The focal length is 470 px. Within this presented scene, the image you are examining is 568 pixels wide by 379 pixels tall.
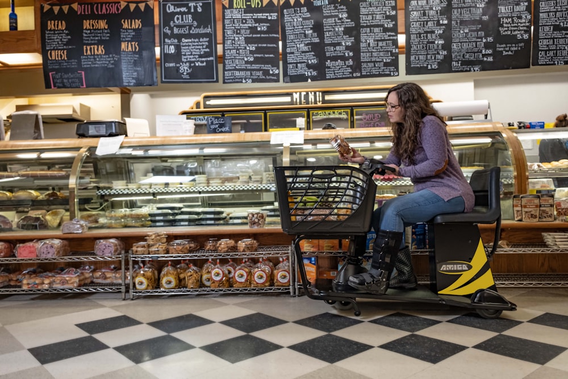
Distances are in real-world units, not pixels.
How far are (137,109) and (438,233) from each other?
18.8ft

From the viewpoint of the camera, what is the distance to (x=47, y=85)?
4.41m

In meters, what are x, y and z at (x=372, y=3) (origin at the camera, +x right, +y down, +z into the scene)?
(0.80, -1.67, 4.18)

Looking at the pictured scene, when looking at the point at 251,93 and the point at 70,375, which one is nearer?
the point at 70,375

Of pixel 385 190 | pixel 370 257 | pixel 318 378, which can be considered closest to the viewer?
pixel 318 378

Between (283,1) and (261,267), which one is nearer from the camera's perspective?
(261,267)

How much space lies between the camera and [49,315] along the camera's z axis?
2.99 meters

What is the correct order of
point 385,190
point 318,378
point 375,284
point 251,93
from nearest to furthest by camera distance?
point 318,378, point 375,284, point 385,190, point 251,93

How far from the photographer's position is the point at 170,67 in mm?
4289

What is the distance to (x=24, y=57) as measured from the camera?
4.85 m

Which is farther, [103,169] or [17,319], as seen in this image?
[103,169]

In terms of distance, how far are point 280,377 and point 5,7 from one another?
483 cm

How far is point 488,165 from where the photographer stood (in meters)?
3.55

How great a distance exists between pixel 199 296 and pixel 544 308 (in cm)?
227

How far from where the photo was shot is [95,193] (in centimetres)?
368

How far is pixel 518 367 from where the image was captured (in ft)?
6.50

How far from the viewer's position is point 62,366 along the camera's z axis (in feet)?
6.96

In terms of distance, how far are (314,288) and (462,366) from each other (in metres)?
1.02

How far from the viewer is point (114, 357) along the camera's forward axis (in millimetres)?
2203

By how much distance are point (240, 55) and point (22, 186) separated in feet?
7.12

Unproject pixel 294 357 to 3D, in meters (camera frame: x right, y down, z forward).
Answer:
(0.05, 0.78, 2.14)

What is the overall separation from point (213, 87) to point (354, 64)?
12.3ft

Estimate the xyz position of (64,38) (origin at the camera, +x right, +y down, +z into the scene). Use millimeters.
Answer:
(-2068, -1418, 4383)
